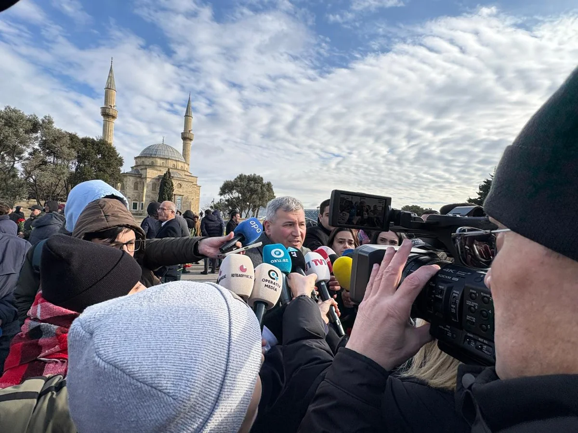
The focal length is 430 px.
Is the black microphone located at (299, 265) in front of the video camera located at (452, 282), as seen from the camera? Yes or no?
No

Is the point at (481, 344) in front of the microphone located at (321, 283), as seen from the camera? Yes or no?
Yes

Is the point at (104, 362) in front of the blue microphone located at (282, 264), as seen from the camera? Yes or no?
Yes

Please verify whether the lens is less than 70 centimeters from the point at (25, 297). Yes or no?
No

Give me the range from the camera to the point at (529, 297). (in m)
0.473 meters

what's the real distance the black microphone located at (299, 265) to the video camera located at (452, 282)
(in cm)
55.6 centimeters

